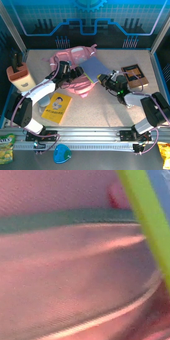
Depth of the student bag seen at column 10, row 282 from the viewer? (in mm) Tell me briefly.

The depth is 161 mm.

If you measured straight from the student bag seen at column 10, row 282 to point column 65, row 254 with a ruler, what would you get? (in mm) Tell me briefly.

Somewhere around 32 mm.

depth from camera for point column 5, row 203
(in mm) Tell me briefly.

The depth is 171 mm.

Who's closer to the camera, point column 65, row 254 or point column 166, row 195? Tell me briefly.

Point column 166, row 195.

Point column 63, row 331 to point column 124, row 234, how far? (in mm) Tell me briefly.

My estimate is 69 mm.

